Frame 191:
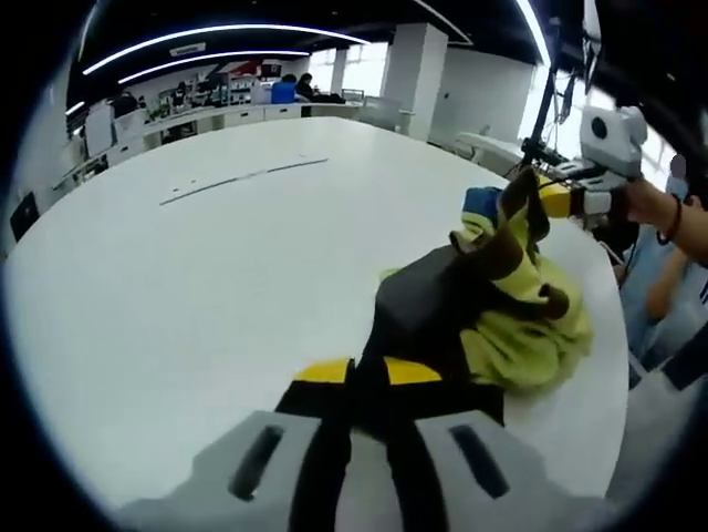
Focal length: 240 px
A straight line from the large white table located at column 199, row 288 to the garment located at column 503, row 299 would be 0.20 m long.
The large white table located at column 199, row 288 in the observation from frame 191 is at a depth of 0.14 m.
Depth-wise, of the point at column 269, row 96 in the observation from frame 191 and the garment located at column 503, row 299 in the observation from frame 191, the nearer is the garment located at column 503, row 299 in the observation from frame 191.
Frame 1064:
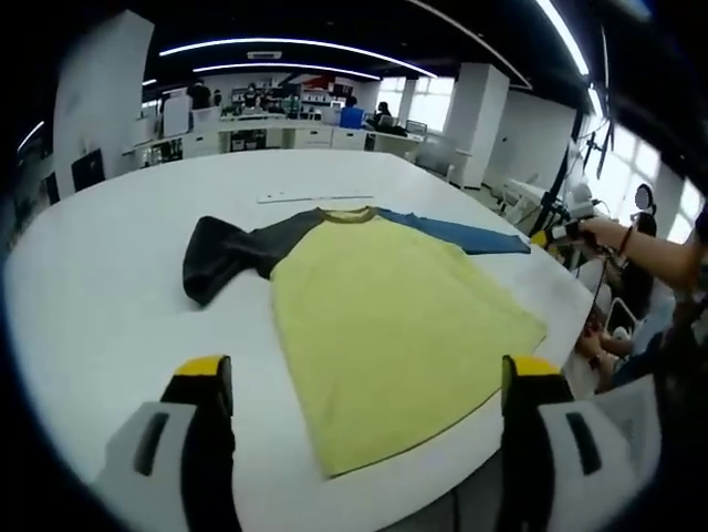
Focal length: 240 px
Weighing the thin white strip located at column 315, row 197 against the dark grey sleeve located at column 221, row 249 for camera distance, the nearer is the dark grey sleeve.
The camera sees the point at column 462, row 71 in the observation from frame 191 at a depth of 3.22 m.
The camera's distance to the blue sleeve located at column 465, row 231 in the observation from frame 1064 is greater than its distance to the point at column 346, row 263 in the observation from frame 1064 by 0.18 m.
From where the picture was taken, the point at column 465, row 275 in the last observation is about 0.38 m away.
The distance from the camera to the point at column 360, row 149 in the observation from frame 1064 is 2.40 m.
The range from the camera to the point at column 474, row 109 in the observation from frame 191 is 3.49 m.
